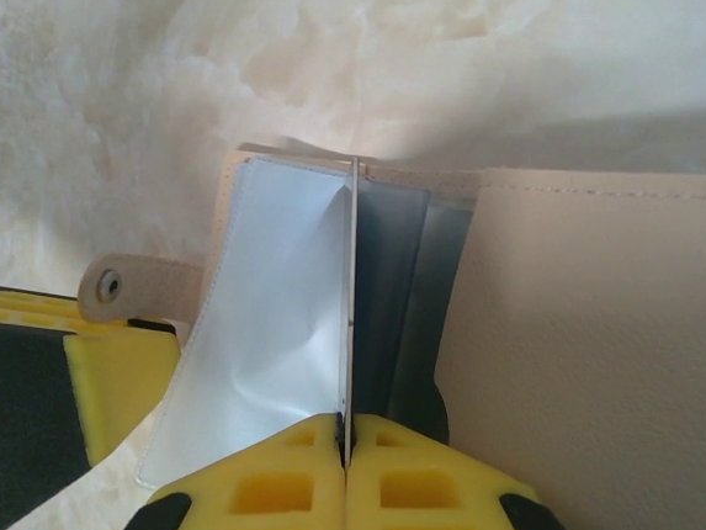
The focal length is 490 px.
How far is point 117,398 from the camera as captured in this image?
5.07 inches

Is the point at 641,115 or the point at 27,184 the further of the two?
the point at 27,184

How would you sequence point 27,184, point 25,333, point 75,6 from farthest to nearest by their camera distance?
point 27,184, point 75,6, point 25,333

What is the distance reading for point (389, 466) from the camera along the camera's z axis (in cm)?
7.1

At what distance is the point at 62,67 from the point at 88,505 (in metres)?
0.228

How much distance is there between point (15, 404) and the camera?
0.373 ft

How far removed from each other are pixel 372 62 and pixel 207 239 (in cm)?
8.5

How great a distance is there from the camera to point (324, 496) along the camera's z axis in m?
0.064

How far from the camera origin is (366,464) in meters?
0.072

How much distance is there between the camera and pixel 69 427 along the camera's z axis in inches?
4.74

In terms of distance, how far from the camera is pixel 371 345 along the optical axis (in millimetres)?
122

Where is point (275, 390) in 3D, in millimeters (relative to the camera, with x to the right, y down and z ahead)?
(-22, 35, 135)

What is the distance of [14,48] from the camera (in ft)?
1.025

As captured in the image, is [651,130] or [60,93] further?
[60,93]

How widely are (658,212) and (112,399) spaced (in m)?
0.131

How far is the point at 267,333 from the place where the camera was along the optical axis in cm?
13.7

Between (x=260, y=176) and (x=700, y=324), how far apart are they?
0.107 m

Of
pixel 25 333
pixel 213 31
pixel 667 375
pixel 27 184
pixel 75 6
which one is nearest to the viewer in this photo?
pixel 667 375

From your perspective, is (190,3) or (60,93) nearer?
(190,3)

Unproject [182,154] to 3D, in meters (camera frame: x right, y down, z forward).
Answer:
(-0.065, -0.042, 0.184)

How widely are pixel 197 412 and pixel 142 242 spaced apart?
0.087m

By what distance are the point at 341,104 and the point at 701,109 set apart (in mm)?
84

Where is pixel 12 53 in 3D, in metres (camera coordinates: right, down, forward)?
(-0.227, -0.141, 0.314)
